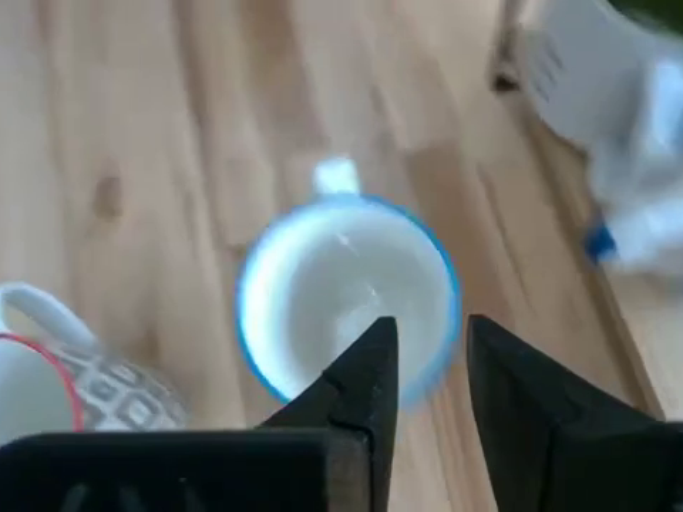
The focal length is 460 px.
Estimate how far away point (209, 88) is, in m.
0.323
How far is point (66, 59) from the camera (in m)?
0.335
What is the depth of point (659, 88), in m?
0.169
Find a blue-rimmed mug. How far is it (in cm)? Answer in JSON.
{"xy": [346, 265], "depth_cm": 20.1}
